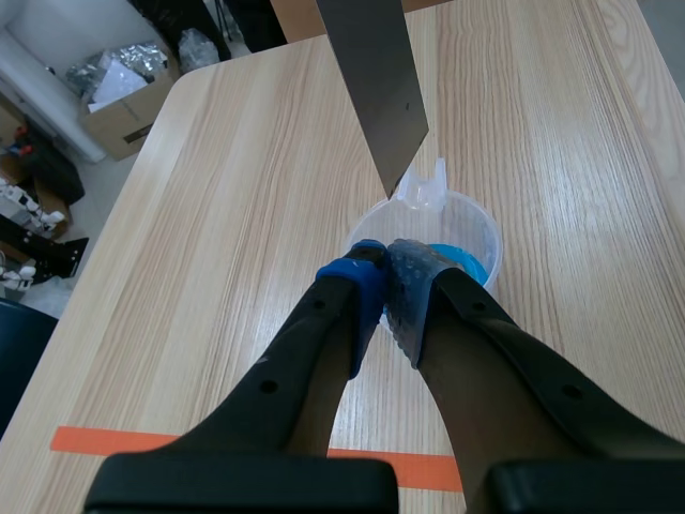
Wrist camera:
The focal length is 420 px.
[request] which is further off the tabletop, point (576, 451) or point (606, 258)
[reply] point (576, 451)
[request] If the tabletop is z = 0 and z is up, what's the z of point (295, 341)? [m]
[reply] 0.223
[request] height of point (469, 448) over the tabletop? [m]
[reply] 0.192
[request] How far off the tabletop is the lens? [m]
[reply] 0.291
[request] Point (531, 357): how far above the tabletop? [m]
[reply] 0.214
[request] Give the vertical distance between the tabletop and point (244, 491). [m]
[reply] 0.248
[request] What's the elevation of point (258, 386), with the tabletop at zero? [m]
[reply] 0.230
